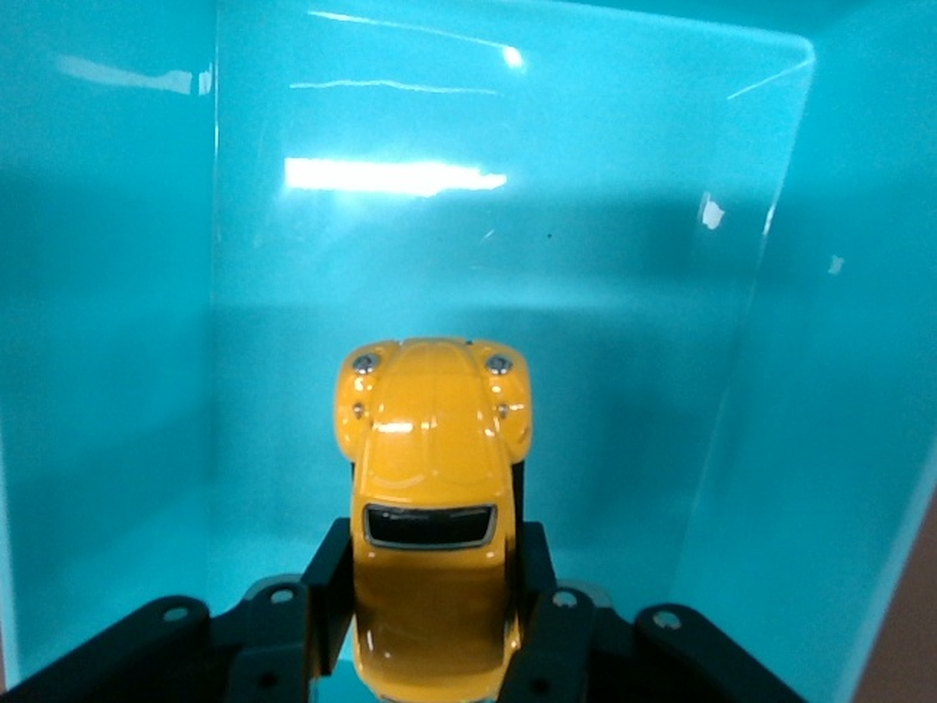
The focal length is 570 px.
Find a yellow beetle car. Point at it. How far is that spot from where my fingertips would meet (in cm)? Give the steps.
Where the fingertips would meet: pixel (437, 572), depth ≈ 16.4 cm
Yellow beetle car: pixel (434, 425), depth ≈ 13.0 cm
Forward = object depth − fingertip depth = 13.0 − 16.4 = -3.4 cm
Right of the fingertips ≈ 0.1 cm
Down from the fingertips ≈ -4.7 cm
Straight-line distance = √(forward² + right² + down²) = √((-3.4)² + 0.1² + (-4.7)²) = 5.8 cm
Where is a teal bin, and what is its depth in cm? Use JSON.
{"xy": [671, 198], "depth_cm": 21.9}
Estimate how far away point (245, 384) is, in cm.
24.9
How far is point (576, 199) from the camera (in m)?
0.22
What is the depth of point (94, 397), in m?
0.18
